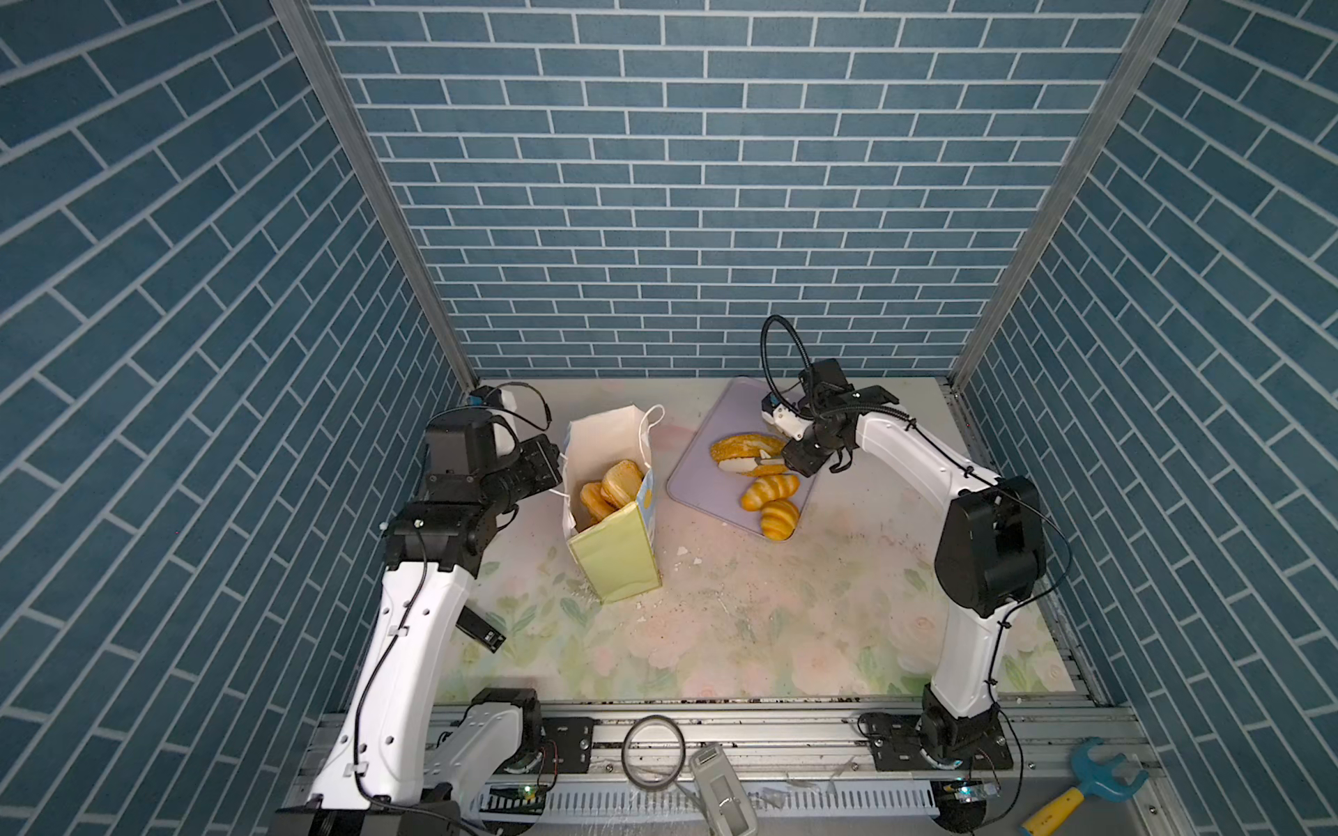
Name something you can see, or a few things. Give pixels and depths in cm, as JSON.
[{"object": "paper bag with floral sides", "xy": [608, 469], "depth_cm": 85.0}, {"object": "triangular toast bread", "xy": [620, 486], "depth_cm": 82.3}, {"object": "twisted ring bread", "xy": [594, 505], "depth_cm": 83.4}, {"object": "striped croissant roll", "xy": [759, 491], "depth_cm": 100.3}, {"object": "aluminium base rail", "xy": [790, 762], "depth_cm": 74.0}, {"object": "striped round roll", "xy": [779, 517], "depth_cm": 95.1}]
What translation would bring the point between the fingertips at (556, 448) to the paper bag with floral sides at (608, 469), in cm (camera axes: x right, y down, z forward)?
5.6, 4.1, 11.0
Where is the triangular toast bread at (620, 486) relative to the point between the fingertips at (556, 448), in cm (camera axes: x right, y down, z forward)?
8.0, 6.5, 8.4
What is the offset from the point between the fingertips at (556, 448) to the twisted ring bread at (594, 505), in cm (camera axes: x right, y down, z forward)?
3.7, 9.7, 9.4
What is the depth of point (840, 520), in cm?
100.2
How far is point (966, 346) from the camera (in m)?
1.204
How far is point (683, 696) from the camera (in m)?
0.806
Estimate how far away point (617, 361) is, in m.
1.256
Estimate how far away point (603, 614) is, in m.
0.884
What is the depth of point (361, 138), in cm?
84.7
